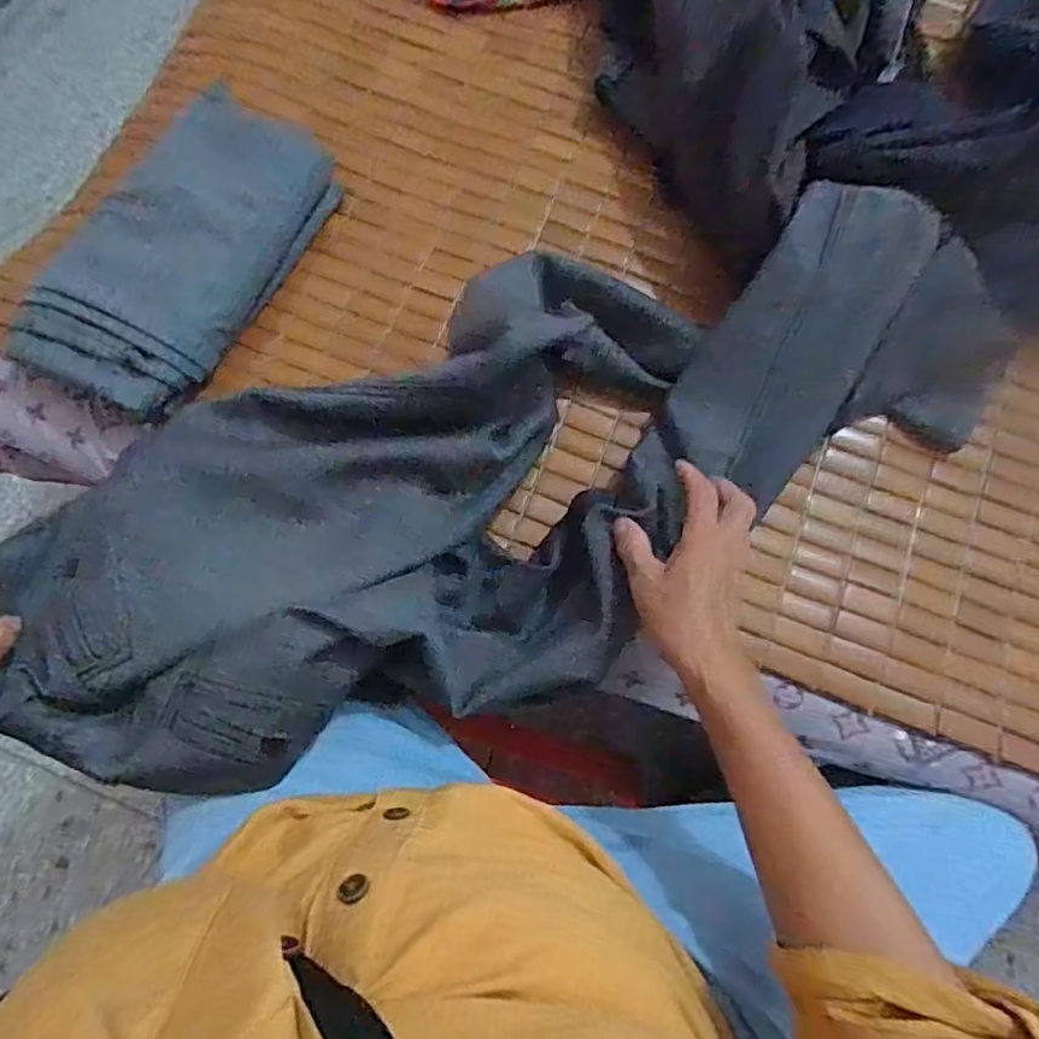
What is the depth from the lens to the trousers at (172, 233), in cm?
56.8
